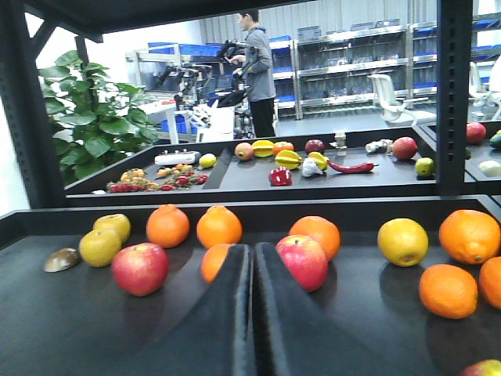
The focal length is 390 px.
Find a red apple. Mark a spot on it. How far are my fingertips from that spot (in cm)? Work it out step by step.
Where the fingertips would meet: at (249, 273), depth ≈ 12.0 cm
Red apple: at (139, 266), depth ≈ 66.5 cm
Ahead = object depth − fingertip depth = 66.5 − 12.0 = 54.5 cm
Right of the fingertips ≈ -18.8 cm
Down from the fingertips ≈ 12.4 cm
Total distance = √(ahead² + right² + down²) = √(54.5² + (-18.8)² + 12.4²) = 59.0 cm
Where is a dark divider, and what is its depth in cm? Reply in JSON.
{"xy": [296, 341], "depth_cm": 6.8}
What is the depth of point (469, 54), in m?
0.74
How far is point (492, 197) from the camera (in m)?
0.78
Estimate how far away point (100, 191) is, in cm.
126.3
